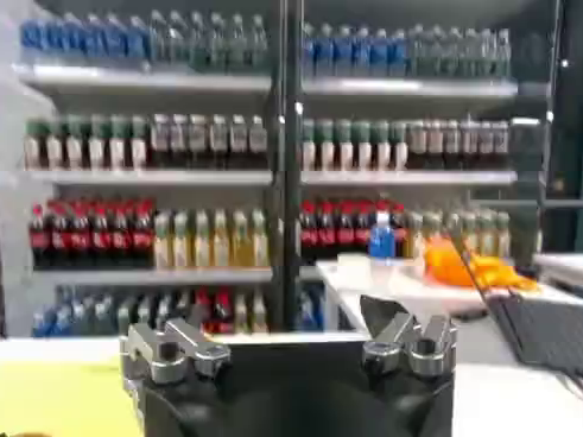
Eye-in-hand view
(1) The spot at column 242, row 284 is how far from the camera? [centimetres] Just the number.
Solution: 162
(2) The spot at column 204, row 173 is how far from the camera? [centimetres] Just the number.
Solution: 139
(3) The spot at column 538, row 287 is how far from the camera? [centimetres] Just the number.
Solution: 107
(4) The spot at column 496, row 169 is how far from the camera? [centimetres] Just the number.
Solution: 164
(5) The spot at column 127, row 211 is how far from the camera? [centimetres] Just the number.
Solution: 140
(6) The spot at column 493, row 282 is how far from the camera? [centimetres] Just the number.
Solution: 109
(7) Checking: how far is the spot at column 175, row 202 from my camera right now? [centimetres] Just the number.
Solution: 169
